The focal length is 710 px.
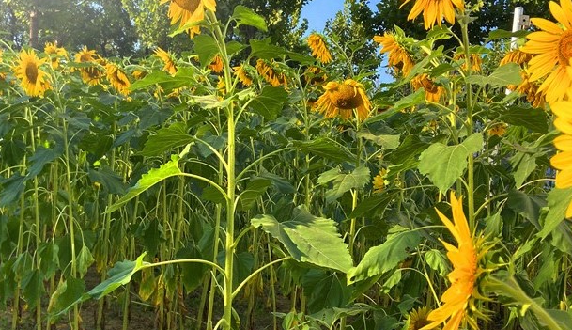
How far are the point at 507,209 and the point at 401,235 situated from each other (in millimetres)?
1310

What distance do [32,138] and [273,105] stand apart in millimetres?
1682

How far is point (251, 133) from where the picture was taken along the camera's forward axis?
2.41 metres

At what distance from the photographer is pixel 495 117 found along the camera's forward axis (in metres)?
1.90

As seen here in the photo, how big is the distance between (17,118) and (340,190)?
5.31 feet

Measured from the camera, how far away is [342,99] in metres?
2.75

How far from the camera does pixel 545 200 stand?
1.88 m

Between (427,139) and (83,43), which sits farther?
(83,43)

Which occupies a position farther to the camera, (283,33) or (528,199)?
(283,33)

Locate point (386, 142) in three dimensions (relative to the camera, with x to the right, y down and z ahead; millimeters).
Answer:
(325, -73, 2314)

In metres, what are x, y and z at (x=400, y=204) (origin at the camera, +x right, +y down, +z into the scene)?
(0.43, 0.15, 2.71)

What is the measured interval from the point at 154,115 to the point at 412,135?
1268 millimetres

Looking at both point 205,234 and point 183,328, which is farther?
point 183,328

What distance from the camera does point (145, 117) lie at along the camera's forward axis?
2.93 m

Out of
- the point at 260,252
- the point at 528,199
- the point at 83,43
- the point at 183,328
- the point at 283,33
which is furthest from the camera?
the point at 83,43

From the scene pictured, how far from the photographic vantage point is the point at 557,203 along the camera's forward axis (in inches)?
47.8

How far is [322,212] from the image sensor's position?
343cm

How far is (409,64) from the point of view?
2.68 metres

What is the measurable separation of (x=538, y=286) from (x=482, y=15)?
47.0ft

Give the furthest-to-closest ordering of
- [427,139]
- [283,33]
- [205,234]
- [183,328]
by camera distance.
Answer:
[283,33]
[183,328]
[205,234]
[427,139]

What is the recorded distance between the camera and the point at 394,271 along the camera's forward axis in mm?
2233

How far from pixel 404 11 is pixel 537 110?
1408cm

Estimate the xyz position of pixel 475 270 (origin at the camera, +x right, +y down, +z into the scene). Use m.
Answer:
(0.24, 0.13, 0.92)
